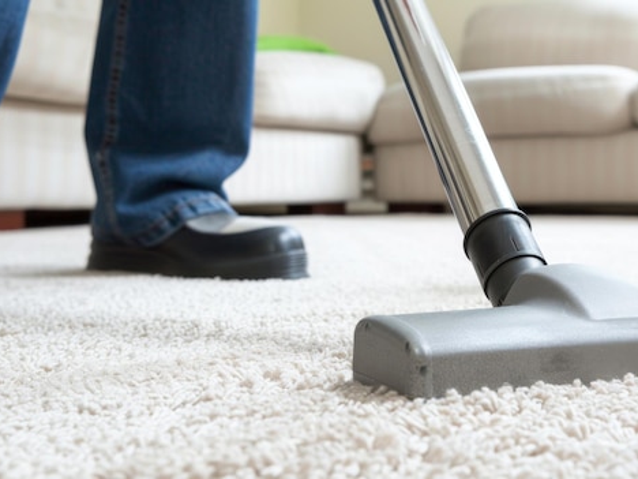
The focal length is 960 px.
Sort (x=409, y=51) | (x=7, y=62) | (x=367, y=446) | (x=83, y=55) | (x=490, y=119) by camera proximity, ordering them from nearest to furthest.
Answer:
1. (x=367, y=446)
2. (x=409, y=51)
3. (x=7, y=62)
4. (x=83, y=55)
5. (x=490, y=119)

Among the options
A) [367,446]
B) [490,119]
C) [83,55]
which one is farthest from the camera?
[490,119]

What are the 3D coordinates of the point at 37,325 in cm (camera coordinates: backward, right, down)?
(-65, -19, 6)

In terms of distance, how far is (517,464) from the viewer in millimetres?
316

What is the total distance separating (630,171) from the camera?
2526 millimetres

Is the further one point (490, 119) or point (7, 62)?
point (490, 119)

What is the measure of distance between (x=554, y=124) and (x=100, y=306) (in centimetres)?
204

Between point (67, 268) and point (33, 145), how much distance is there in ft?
3.21

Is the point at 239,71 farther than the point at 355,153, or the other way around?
the point at 355,153

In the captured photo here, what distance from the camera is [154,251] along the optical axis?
3.38 feet

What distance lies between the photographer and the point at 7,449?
34cm

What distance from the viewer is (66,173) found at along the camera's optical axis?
2.14m

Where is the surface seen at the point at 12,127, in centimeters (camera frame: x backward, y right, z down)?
(-201, -63, -23)

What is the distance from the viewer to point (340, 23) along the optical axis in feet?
13.2

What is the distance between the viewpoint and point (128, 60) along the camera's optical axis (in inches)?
39.8

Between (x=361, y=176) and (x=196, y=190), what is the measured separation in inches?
82.7

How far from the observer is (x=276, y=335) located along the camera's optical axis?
0.59 metres

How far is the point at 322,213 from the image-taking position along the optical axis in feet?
9.83

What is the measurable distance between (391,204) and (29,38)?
4.76 ft

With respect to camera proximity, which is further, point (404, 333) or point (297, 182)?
point (297, 182)

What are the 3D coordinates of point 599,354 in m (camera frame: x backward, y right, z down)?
(-0.42, 0.12, 0.05)

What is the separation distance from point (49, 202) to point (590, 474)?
193 cm

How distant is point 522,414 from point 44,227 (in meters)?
2.11
